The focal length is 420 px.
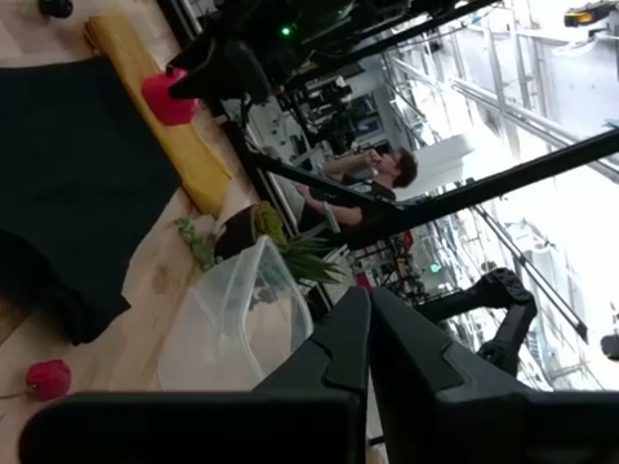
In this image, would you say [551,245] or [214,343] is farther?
[551,245]

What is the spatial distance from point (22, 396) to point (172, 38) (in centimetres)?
57.6

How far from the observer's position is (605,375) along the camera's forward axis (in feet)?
11.66

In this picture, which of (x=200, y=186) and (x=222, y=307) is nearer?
(x=222, y=307)

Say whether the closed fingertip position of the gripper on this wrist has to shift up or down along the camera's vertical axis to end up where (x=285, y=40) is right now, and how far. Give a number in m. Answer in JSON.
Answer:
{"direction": "up", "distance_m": 0.215}

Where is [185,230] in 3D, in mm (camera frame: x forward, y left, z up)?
(452, 131, 2)

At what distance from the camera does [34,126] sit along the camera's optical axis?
29.5cm

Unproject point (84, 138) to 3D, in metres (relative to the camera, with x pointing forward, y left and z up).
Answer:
(0.338, 0.176, 0.073)

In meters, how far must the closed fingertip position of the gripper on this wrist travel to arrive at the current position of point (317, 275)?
0.42

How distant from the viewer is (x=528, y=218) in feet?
13.66

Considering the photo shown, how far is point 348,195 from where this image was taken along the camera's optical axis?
80.8cm

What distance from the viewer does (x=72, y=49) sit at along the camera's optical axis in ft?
1.26

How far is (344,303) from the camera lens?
92 mm

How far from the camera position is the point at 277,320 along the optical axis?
487 millimetres

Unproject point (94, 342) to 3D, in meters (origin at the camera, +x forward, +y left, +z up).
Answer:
(0.282, 0.141, -0.073)

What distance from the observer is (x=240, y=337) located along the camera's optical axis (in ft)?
0.99

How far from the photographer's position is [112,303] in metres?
0.27

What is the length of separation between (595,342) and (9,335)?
4495 millimetres

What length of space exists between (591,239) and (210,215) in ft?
12.55

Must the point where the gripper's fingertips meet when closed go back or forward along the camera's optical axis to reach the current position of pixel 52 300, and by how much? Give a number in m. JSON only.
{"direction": "forward", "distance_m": 0.135}

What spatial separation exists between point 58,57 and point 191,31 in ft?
1.24

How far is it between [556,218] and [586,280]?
620 millimetres

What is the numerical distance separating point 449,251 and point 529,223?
0.86 m

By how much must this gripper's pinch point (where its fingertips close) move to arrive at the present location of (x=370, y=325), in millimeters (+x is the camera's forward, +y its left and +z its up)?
(-26, 5, 2)

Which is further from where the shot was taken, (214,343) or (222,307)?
(222,307)

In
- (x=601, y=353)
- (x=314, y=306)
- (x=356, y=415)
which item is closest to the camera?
(x=356, y=415)

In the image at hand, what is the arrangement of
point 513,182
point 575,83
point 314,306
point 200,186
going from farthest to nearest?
point 575,83 → point 314,306 → point 513,182 → point 200,186
